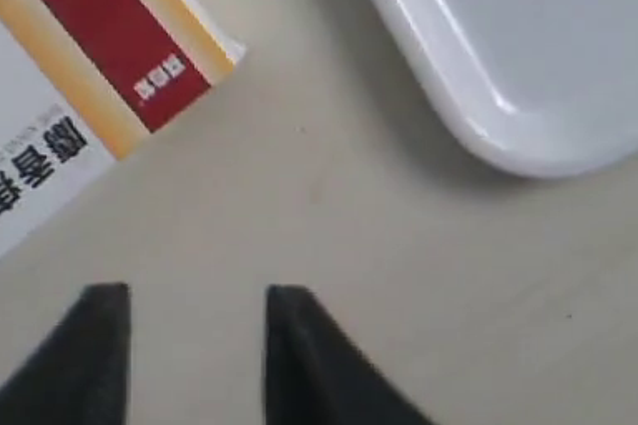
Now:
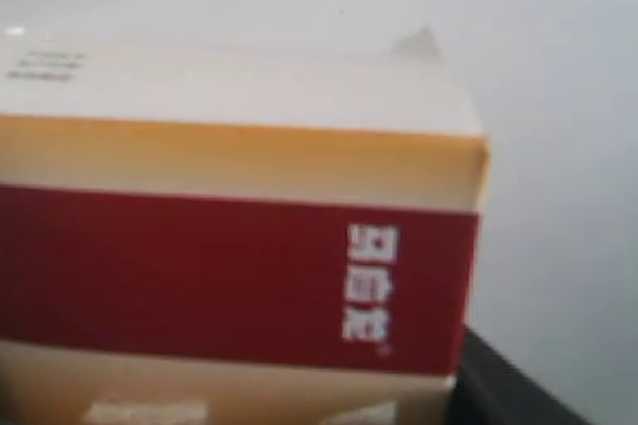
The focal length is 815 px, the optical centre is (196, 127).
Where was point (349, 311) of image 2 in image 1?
moved
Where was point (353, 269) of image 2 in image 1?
moved
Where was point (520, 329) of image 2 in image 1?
out of view
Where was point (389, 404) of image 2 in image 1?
moved
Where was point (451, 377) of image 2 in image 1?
on the gripper
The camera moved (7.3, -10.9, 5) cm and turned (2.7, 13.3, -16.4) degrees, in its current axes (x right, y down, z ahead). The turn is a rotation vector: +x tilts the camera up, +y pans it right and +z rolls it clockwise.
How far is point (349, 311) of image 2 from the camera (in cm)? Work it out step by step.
Match in image 1: it moved, so can't triangulate
Depth by eye ≈ 8.8 cm
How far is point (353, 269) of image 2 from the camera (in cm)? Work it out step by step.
Match in image 1: it moved, so can't triangulate
Depth by eye ≈ 8.6 cm
